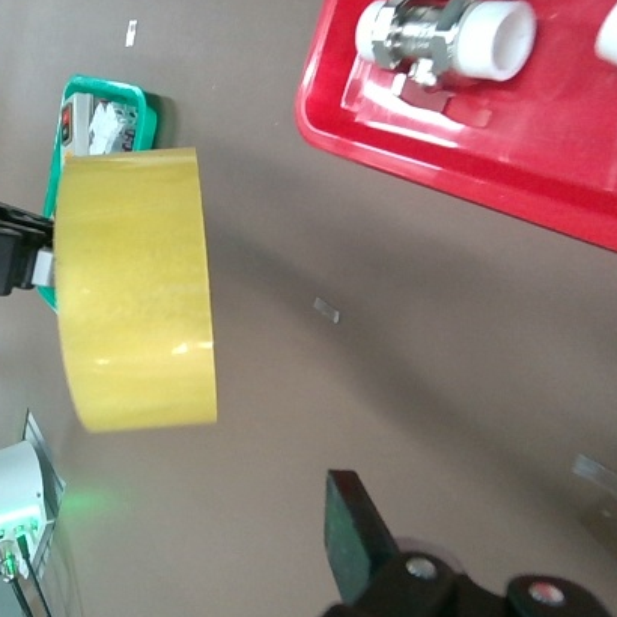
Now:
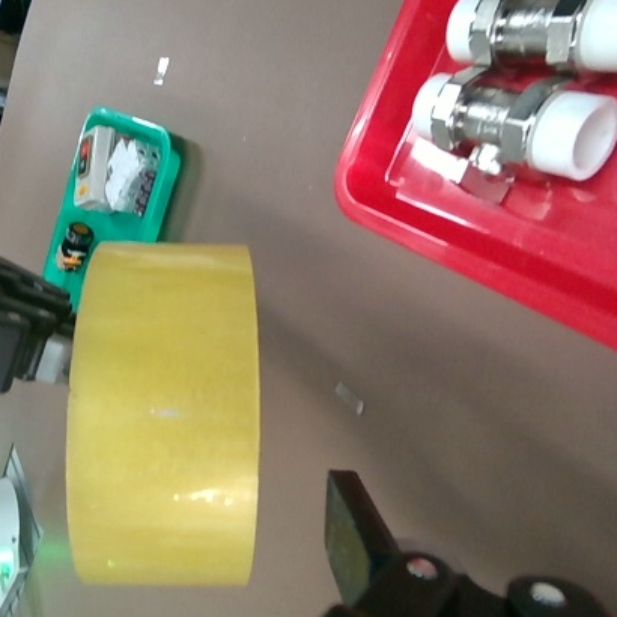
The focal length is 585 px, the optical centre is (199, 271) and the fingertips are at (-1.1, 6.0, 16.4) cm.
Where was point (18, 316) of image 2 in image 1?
[12, 230]
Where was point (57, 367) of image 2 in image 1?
[49, 272]
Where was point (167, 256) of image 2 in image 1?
[131, 160]
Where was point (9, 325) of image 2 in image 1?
[4, 235]
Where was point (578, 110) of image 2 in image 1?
[494, 15]
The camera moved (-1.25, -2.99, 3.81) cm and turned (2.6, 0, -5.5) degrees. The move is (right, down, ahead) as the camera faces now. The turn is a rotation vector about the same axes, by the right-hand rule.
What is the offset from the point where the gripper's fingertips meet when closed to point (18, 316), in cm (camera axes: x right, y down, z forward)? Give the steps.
Same point in image 1: (12, 230)
Lens distortion: small
Without the rotation = (12, 230) rotated by (-2.6, 0, 5.5) degrees = (16, 239)
Disparity in y = 239 - 316 = -77 px
Pixels from centre = 239 - 271 = -32 px
Depth = (focal length * move down - pixels from centre * move ahead) / disparity = (585 * (-2.99) - (-32) * 3.81) / (-77) = (-1749.15 - (-121.92)) / (-77) = -1627.23 / (-77) = 21.1 cm
Right of the camera = (x - centre x) * depth / focal length = (18 - 199) * 21.1 / 585 = -6.5 cm
Down from the camera = (y - centre y) * depth / focal length = (316 - 271) * 21.1 / 585 = 1.6 cm
From the fingertips = (right, down, depth) - fingertips = (-6.5, 1.6, 21.1) - (-1.1, 6.0, 16.4) = (-5.4, -4.4, 4.7) cm
Between the fingers? no
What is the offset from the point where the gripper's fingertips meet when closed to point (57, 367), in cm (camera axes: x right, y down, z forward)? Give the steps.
Same point in image 1: (49, 272)
Lens distortion: small
Without the rotation = (49, 272) rotated by (-2.6, 0, 5.5) degrees = (48, 284)
Disparity in y = 284 - 367 = -83 px
Pixels from centre = 284 - 271 = 13 px
Depth = (focal length * move down - pixels from centre * move ahead) / disparity = (585 * (-2.99) - 13 * 3.81) / (-83) = (-1749.15 - 49.53) / (-83) = -1798.68 / (-83) = 21.7 cm
Right of the camera = (x - centre x) * depth / focal length = (57 - 199) * 21.7 / 585 = -5.3 cm
Down from the camera = (y - centre y) * depth / focal length = (367 - 271) * 21.7 / 585 = 3.6 cm
From the fingertips = (right, down, depth) - fingertips = (-5.3, 3.6, 21.7) - (-1.1, 6.0, 16.4) = (-4.2, -2.4, 5.3) cm
Between the fingers? no
